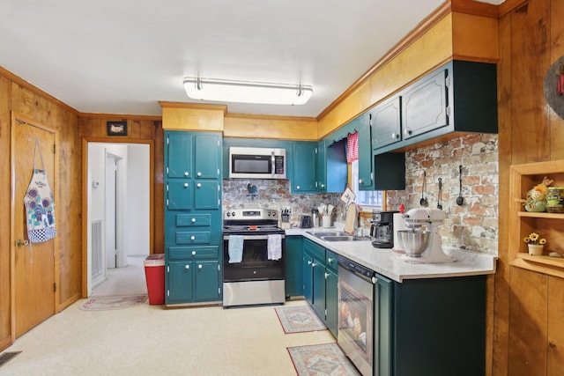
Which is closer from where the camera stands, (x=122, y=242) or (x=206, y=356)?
(x=206, y=356)

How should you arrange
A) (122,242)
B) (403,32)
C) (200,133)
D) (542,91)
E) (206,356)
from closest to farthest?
(542,91)
(403,32)
(206,356)
(200,133)
(122,242)

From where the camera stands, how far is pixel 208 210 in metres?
3.90

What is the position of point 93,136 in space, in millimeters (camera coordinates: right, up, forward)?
(-2562, 696, 4289)

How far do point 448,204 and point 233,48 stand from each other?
1989 millimetres

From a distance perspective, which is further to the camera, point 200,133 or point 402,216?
point 200,133

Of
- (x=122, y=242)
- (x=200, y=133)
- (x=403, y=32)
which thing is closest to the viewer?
(x=403, y=32)

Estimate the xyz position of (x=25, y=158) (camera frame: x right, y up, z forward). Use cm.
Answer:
(-254, 30, 313)

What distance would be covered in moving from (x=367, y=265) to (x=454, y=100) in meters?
1.16

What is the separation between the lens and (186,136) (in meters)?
3.85

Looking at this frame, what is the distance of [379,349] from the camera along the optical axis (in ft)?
6.60

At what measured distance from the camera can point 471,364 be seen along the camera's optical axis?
1912 millimetres

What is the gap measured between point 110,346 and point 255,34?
292cm

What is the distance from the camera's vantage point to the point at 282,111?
160 inches

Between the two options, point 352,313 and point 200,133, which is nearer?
point 352,313

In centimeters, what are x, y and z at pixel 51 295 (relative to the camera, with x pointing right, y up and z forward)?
(-261, -122, 357)

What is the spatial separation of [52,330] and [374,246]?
3.31 meters

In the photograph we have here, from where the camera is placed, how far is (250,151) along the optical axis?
13.7ft

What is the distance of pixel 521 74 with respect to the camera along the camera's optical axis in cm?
177

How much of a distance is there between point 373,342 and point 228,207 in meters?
2.77

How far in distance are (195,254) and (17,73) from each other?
2.49 metres

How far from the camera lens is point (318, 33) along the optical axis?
216 centimetres

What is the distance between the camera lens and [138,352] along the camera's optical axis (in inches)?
108
